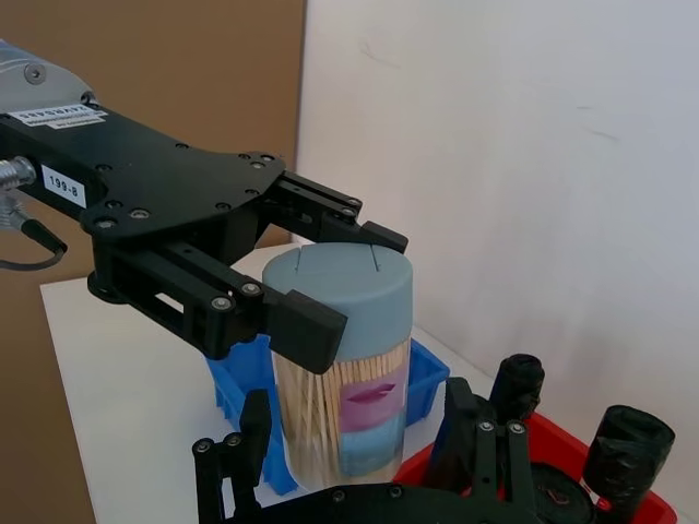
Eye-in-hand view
Give the depth of the pale blue lid at x=342, y=285 relative to the camera. Measure in inches. A rough figure will do. Don't use digits.
Five inches
Looking at this photo, what's the depth of pixel x=166, y=146 in inches? A rough figure will do. Don't use digits.
Seven inches
Estimate how far from the lens pixel x=67, y=202 is. Measure in inches. A rough figure will do. Don't use digits.
Six inches
What's the z-distance of pixel x=398, y=83 from the camera in inches? A rough figure will do. Don't use digits.
Twenty-six inches
Find the depth of pixel x=263, y=144. Measure in inches. A rough figure will do. Don't use digits.
Thirty-three inches
what depth is pixel x=371, y=31 at
Measure in inches. A rough figure will do. Don't use digits.
Twenty-six inches
